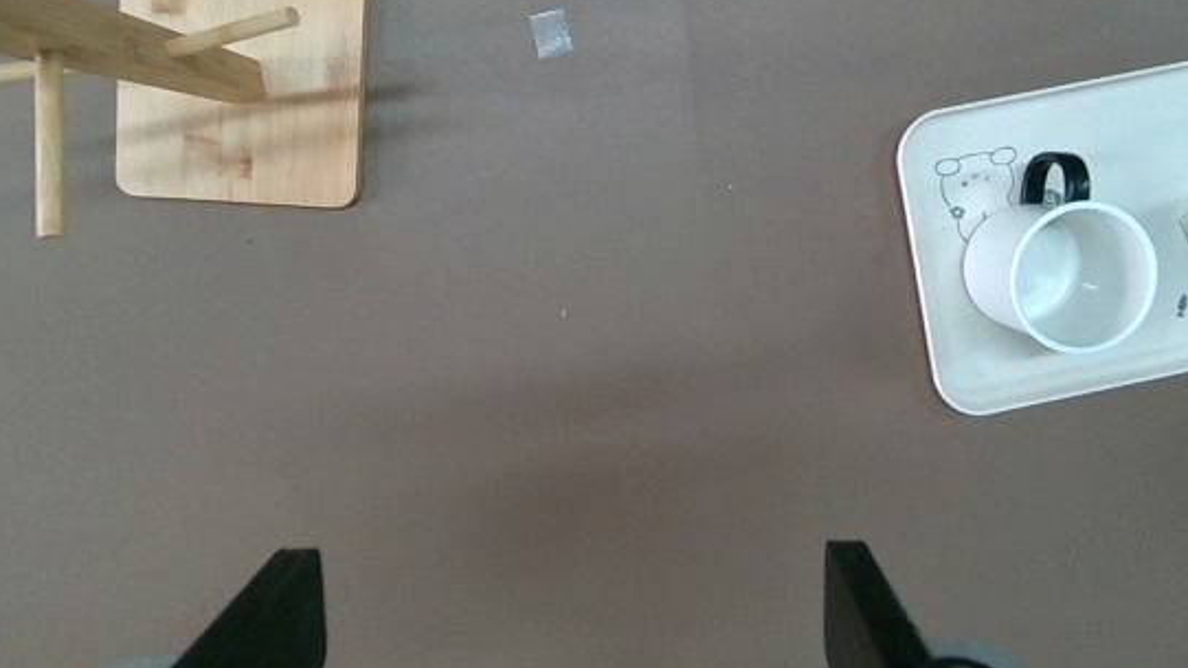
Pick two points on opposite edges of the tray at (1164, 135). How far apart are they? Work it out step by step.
Physical size ≈ 21.9 cm
Edges: (1095, 79), (1153, 377)
Apparent size = sqrt((1153 - 1095)^2 + (377 - 79)^2) = 304 px
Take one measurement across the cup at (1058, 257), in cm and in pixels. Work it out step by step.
Physical size ≈ 11.0 cm
Edges: (1001, 211), (1140, 322)
Apparent size = sqrt((1140 - 1001)^2 + (322 - 211)^2) = 178 px
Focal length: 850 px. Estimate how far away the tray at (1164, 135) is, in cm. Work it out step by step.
Depth = focal length * physical size / apparent size = 850 * 21.9 / 304 = 61.2 cm
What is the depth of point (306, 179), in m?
0.573
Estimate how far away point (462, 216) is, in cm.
58.7
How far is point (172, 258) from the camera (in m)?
0.581
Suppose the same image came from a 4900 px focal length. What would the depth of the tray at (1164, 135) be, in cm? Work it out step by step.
Depth = focal length * physical size / apparent size = 4900 * 21.9 / 304 = 353.0 cm
